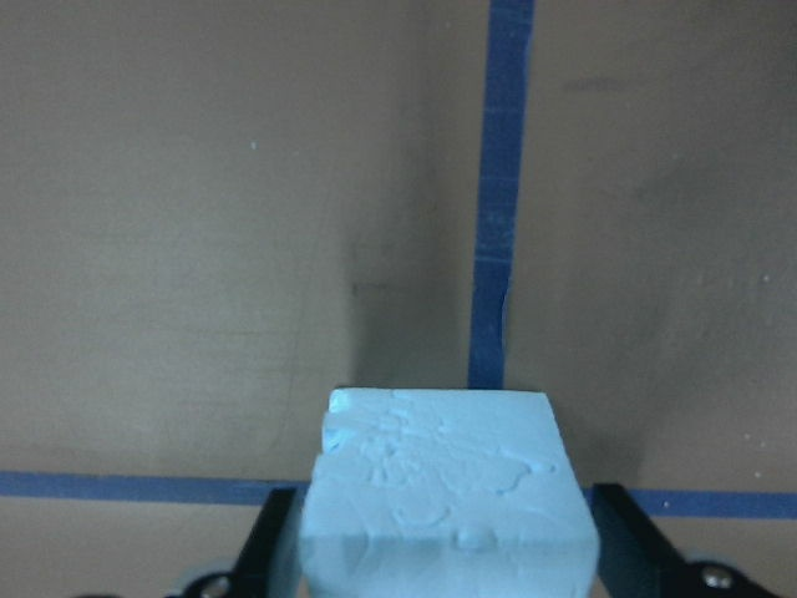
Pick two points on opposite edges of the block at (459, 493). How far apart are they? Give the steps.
Real size ≈ 5.8 cm
Endpoints: (308, 493), (582, 493)
Size in pixels = 582 - 308 = 274 px
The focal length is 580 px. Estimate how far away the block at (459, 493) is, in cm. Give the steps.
Distance from the camera = focal length × real size / size in pixels = 580 × 5.8 / 274 = 12.3 cm
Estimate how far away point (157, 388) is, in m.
0.169
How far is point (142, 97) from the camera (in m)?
0.141
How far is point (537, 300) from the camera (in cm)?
15.6
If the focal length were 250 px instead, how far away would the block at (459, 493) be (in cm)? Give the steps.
Distance from the camera = focal length × real size / size in pixels = 250 × 5.8 / 274 = 5.3 cm
